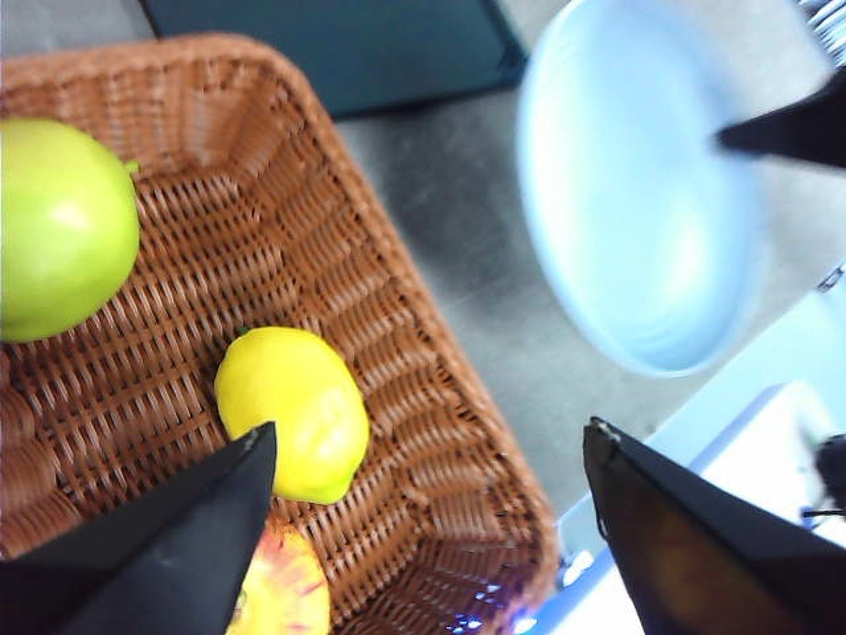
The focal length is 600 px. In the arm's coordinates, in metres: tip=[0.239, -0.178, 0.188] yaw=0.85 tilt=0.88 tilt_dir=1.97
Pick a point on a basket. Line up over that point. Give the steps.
Basket: at (397, 344)
Spot straight below the gripper: (259, 512)
Error right in the image: about 0.050 m
Error up in the image: about 0.077 m
Image right, in the arm's axes = (cos(yaw), sin(yaw)) = (cos(0.85), sin(0.85)) = (0.660, 0.751)
Image up, in the arm's axes = (-sin(yaw), cos(yaw)) = (-0.751, 0.660)
Move = error right * image right + error up * image up = 0.050 * (0.660, 0.751) + 0.077 * (-0.751, 0.660) = (-0.025, 0.088) m
Target = tip + move = (0.239, -0.178) + (-0.025, 0.088) = (0.214, -0.090) m
Distance to move = sqrt((-0.025)^2 + 0.088^2) = 0.091 m
Lined up to begin with (within 0.02 m)? 0.091 >= 0.02, so no
